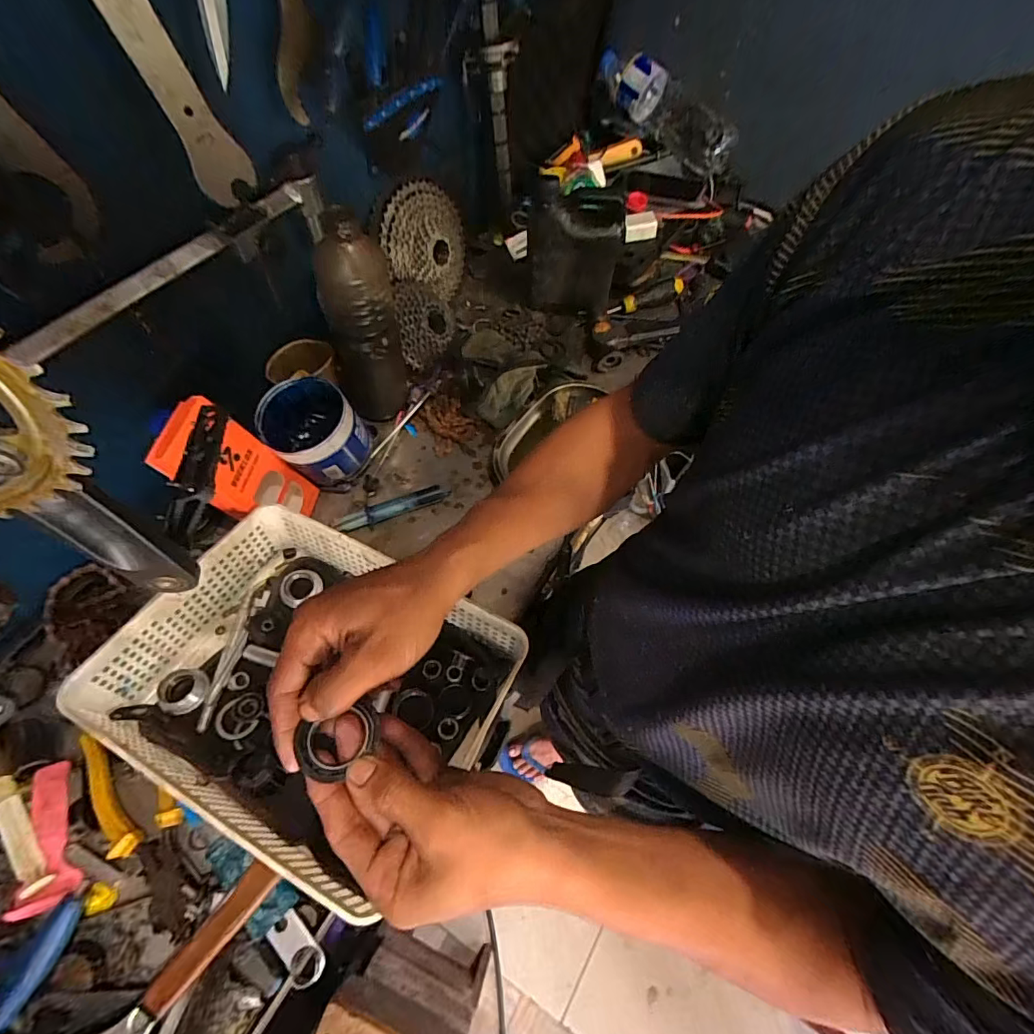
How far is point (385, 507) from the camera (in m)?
0.60
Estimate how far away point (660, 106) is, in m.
0.79
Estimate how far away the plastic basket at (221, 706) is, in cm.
46.8
